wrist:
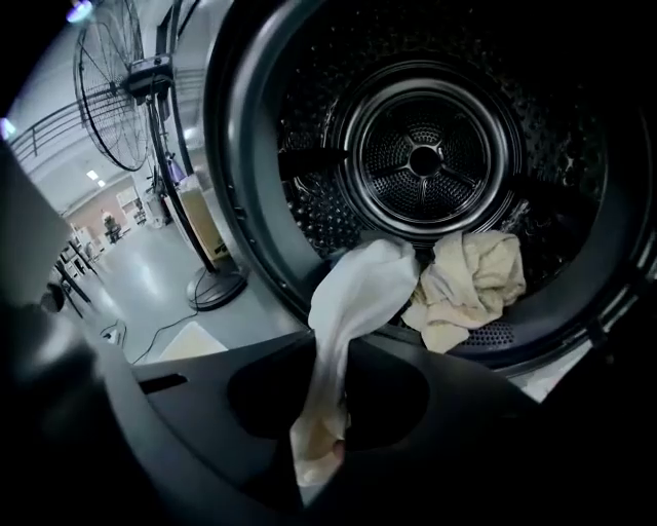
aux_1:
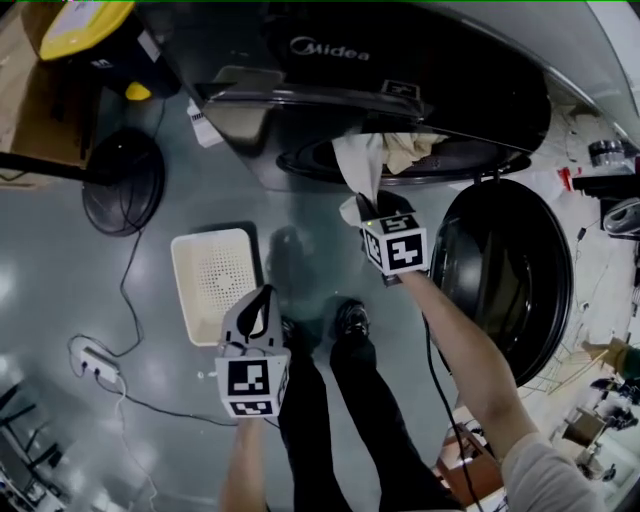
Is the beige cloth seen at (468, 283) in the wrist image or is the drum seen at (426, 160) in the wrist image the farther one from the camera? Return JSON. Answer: {"value": "drum"}
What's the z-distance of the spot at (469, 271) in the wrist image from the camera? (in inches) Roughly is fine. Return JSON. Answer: {"value_in": 6}
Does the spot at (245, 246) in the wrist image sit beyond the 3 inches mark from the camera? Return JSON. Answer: {"value": true}
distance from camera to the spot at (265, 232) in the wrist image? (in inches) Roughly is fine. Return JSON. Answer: {"value_in": 6}
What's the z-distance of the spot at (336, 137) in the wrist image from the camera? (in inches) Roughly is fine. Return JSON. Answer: {"value_in": 16}
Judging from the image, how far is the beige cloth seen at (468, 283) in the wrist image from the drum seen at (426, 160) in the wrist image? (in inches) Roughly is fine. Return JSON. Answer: {"value_in": 17}
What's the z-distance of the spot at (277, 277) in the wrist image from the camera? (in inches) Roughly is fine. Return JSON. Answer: {"value_in": 8}
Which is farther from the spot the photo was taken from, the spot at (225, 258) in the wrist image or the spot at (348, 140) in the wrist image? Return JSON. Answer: {"value": "spot at (225, 258) in the wrist image"}
